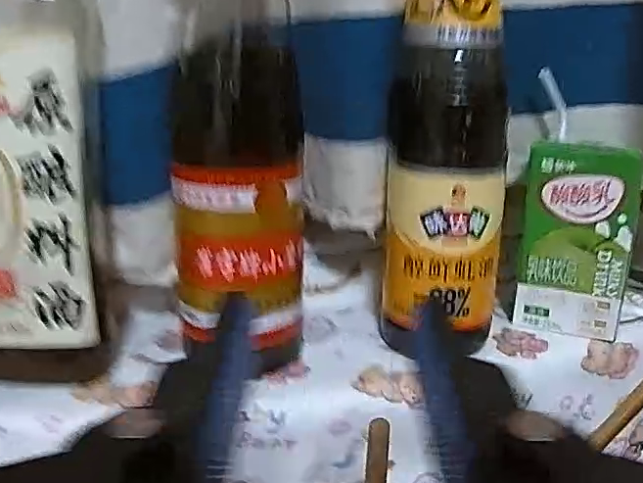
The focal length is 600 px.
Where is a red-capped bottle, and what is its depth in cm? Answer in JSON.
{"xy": [234, 86], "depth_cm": 26.0}
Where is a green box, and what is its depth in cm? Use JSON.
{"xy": [582, 192], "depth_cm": 30.4}
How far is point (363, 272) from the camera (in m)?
0.37
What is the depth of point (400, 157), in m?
0.29
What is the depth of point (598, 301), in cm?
30.3
